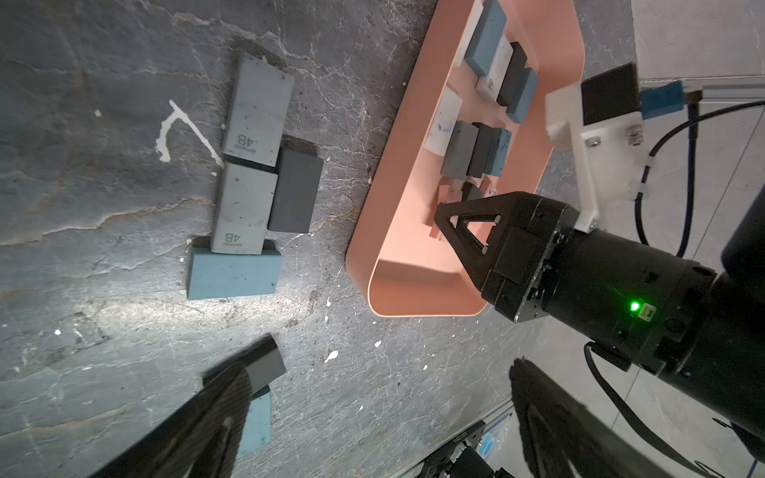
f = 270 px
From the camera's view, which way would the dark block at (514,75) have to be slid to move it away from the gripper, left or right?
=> right
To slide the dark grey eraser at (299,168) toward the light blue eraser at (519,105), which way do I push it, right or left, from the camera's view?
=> right
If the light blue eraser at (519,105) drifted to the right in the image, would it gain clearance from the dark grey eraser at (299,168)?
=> yes
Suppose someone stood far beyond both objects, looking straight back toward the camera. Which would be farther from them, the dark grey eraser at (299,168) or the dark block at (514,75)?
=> the dark grey eraser
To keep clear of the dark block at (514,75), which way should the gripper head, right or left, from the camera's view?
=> left
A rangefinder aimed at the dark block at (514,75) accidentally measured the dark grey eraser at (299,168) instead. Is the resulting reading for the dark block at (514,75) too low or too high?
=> too low
